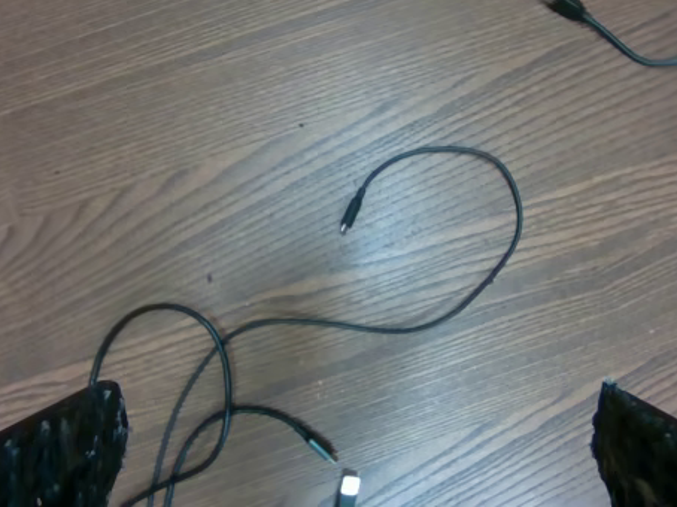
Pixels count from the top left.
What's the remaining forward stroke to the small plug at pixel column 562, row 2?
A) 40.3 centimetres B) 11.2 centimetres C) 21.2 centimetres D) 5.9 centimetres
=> A
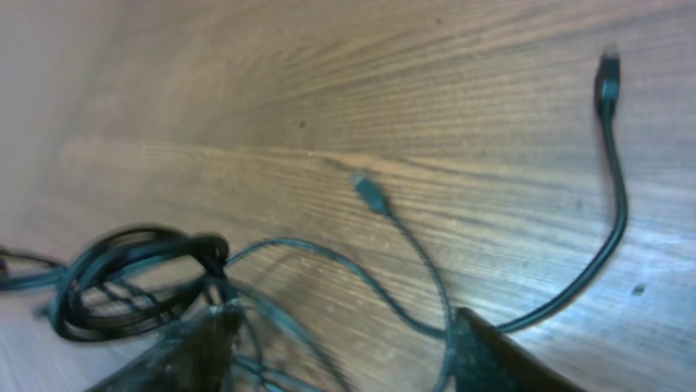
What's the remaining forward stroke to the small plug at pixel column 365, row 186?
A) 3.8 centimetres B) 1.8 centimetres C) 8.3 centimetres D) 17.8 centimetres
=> D
